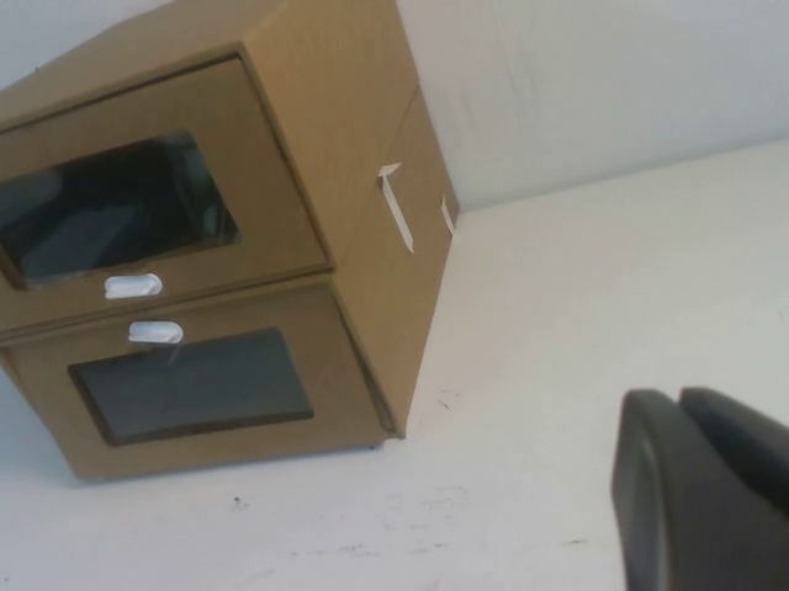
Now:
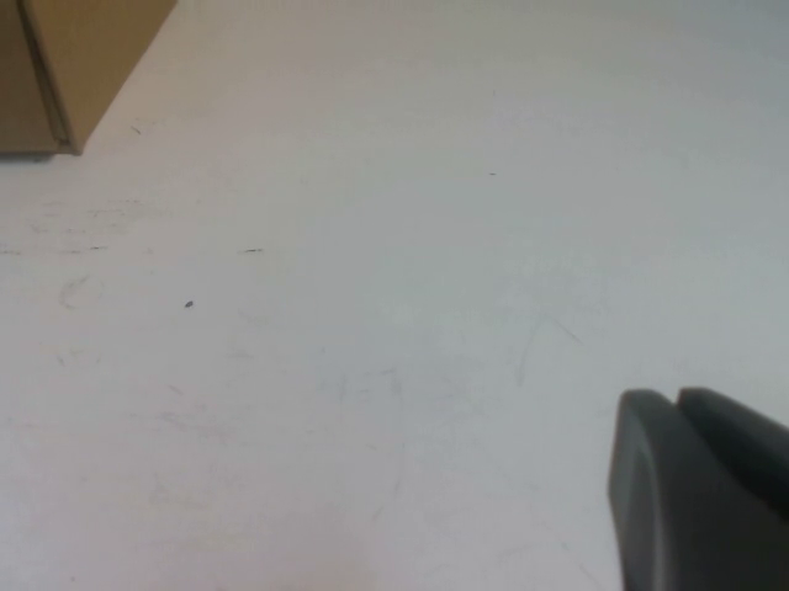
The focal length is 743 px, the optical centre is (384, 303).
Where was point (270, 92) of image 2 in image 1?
[552, 342]
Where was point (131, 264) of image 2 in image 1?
[472, 562]
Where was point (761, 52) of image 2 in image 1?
out of view
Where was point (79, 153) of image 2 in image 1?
[403, 436]
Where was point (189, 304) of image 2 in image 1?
out of view
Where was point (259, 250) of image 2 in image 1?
[584, 539]
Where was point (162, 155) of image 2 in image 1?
[472, 430]
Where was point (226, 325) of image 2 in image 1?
out of view
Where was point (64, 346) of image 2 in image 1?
out of view
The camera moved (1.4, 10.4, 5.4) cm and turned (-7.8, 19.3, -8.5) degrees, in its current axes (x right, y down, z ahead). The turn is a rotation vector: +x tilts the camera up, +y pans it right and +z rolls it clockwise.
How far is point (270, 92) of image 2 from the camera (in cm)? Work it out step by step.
In image 1: (552, 342)
Lens distortion: small
With the camera's turn undone = (552, 342) rotated by (7.8, -19.3, 8.5) degrees = (299, 246)
Disparity in y = 246 − 92 = 154 px
Pixels from centre = 246 − 303 = -57 px
Depth = (focal length × move down − pixels from centre × move ahead) / disparity = (743 × 10.4 − (-57) × 5.4) / 154 = (7727.2 − (-307.8)) / 154 = 8035 / 154 = 52.2 cm
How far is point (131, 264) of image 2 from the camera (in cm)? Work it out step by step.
In image 1: (472, 562)
Lens distortion: small
With the camera's turn undone = (472, 562) rotated by (7.8, -19.3, 8.5) degrees = (189, 449)
Disparity in y = 449 − 264 = 185 px
Pixels from centre = 449 − 303 = 146 px
Depth = (focal length × move down − pixels from centre × move ahead) / disparity = (743 × 10.4 − 146 × 5.4) / 185 = (7727.2 − 788.4) / 185 = 6938.8 / 185 = 37.5 cm
